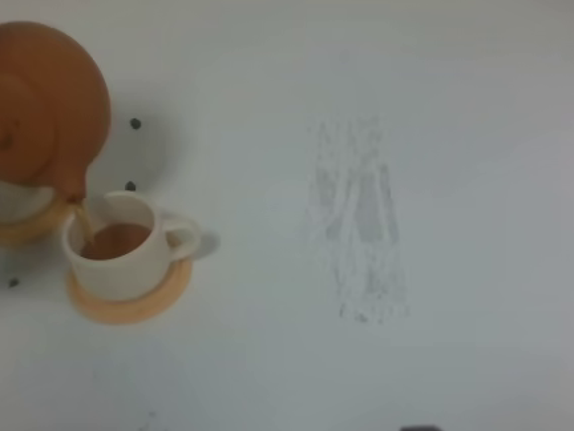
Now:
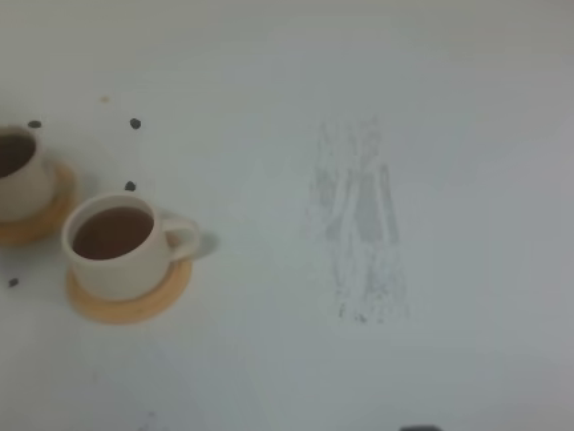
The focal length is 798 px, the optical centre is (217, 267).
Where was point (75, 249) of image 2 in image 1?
[75, 250]
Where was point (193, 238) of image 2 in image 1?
[193, 238]
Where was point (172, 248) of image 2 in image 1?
[172, 248]
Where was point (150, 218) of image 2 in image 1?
[151, 218]
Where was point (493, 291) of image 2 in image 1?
[493, 291]
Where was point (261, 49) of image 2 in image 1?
[261, 50]
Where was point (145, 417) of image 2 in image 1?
[145, 416]
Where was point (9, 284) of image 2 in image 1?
[10, 284]
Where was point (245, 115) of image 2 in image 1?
[245, 115]
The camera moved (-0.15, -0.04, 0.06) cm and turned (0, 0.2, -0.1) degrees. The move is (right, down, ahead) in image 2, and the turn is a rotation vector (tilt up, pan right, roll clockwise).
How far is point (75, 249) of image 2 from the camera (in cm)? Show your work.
Same point in image 1: (75, 250)
Lens distortion: small
Corrected for the turn = (75, 250) rotated by (0, -0.2, 0.1) degrees = (72, 250)
Shift in x = 72 - 75 = -3 px, too small to triangulate
Estimated depth ~ 44.2 cm
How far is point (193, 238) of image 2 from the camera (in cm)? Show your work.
Same point in image 1: (193, 238)
Lens distortion: small
Corrected for the turn = (193, 238) rotated by (0, -0.2, 0.1) degrees = (190, 238)
Shift in x = 190 - 193 = -3 px, too small to triangulate
Estimated depth ~ 46.0 cm
